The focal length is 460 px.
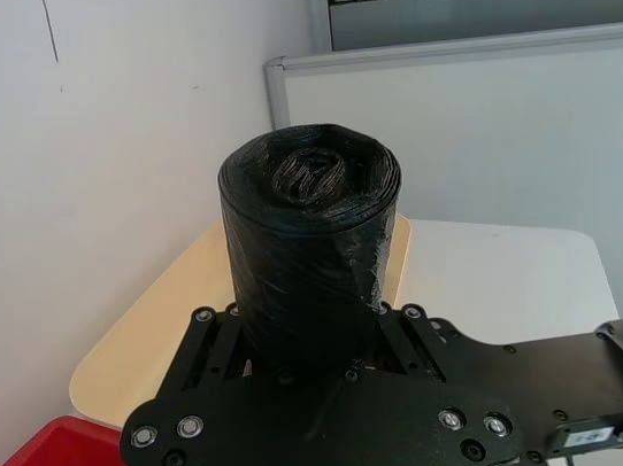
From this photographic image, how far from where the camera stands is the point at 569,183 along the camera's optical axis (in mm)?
744

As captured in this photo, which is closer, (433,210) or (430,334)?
(430,334)

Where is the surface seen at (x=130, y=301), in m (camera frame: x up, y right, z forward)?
(-0.080, -0.210, 0.519)

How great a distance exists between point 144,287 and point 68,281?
0.369ft

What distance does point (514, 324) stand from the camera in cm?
47.4

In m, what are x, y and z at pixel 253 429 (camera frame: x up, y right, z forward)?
(-0.043, -0.013, 0.098)

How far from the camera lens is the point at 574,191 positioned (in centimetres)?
74.7

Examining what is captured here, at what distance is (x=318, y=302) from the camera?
107 mm

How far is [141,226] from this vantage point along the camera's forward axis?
0.532m

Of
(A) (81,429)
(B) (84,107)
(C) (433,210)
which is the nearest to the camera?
(A) (81,429)

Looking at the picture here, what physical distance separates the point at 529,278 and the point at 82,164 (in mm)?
507

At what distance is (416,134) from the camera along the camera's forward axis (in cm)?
77.8

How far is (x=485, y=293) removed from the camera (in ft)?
1.708

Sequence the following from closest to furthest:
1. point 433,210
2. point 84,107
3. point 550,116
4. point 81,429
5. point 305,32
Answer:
point 81,429, point 84,107, point 550,116, point 433,210, point 305,32

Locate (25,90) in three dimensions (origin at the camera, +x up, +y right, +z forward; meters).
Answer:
(0.124, -0.247, 0.383)

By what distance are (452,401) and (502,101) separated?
0.704 meters

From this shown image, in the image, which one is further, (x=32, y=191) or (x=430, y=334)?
(x=32, y=191)

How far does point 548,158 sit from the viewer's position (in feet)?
2.409

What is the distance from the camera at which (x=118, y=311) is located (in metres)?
0.502

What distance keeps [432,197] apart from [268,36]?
41.6cm

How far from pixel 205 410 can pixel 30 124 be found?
0.387 metres

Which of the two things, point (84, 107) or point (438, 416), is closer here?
point (438, 416)

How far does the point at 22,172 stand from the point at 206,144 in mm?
292
